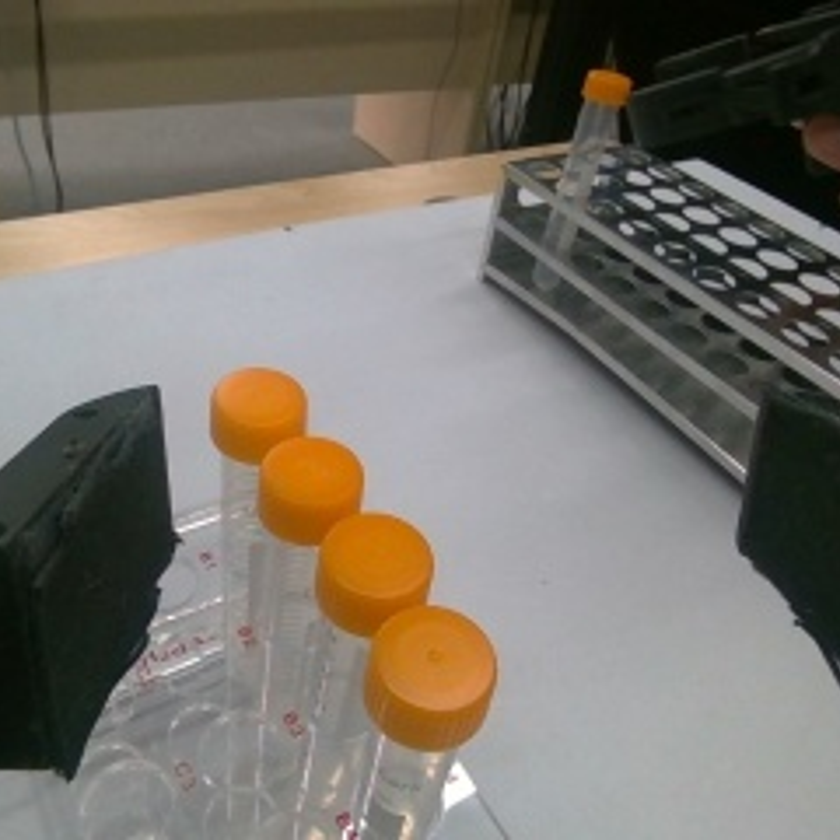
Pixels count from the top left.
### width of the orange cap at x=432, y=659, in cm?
around 1.9 centimetres

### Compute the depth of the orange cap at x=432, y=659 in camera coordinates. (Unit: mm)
around 120 millimetres

